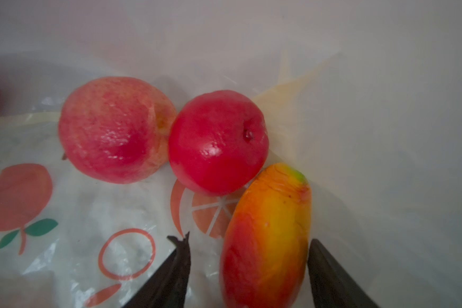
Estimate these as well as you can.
- Hooking the paler red apple at (x=115, y=130) and towing it rightward across the picture would take it which way, away from the centre or toward the centre?
= toward the centre
- In pixel coordinates with the origin at the top-left and y increasing downward, which has the larger y value: the glossy red apple at (x=217, y=143) or the red-yellow mango-like fruit at (x=269, y=232)?
= the red-yellow mango-like fruit
- When passing the paler red apple at (x=115, y=130) over to the red-yellow mango-like fruit at (x=269, y=232), does the object travel leftward in the photo?
= no
